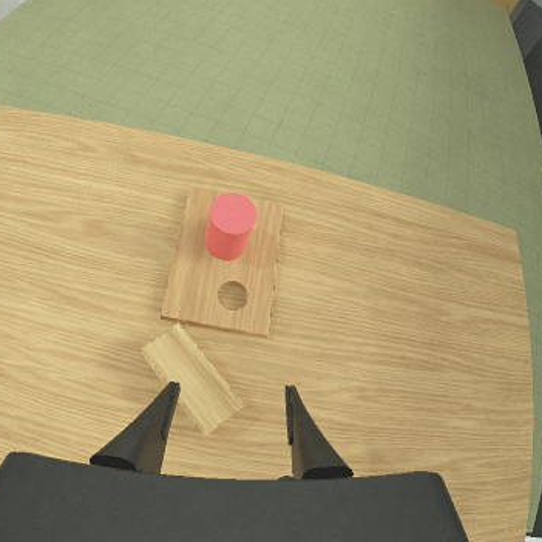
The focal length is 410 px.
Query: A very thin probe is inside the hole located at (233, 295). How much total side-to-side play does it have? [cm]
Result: around 2.4cm
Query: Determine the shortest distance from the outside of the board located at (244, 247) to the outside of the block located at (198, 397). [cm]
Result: around 0.8cm
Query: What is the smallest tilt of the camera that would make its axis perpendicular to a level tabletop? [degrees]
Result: around 26°
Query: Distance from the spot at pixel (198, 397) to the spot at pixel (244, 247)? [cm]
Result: around 12.2cm
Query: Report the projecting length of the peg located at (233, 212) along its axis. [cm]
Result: around 4.6cm
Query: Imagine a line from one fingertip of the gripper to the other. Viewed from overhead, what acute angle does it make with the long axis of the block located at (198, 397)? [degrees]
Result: around 49°
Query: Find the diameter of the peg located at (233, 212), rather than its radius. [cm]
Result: around 3.5cm
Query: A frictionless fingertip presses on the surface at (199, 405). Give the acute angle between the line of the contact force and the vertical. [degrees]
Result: around 1°
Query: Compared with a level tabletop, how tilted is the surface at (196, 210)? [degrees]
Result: around 0°
